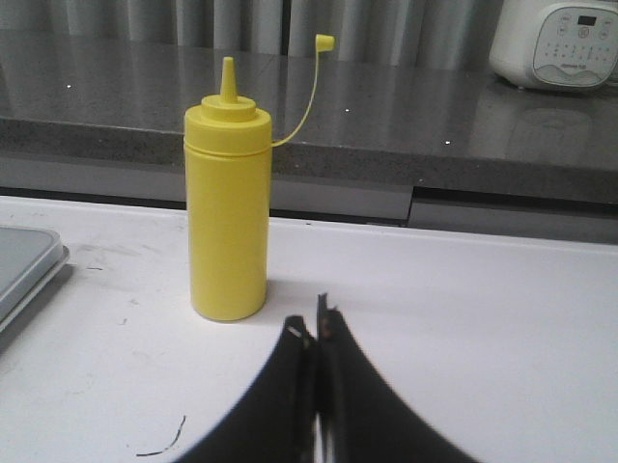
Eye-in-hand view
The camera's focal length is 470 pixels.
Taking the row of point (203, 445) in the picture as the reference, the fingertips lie above it.
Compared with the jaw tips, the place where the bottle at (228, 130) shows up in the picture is higher.
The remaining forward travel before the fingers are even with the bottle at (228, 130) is 21.1 centimeters.
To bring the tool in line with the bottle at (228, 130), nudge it left.
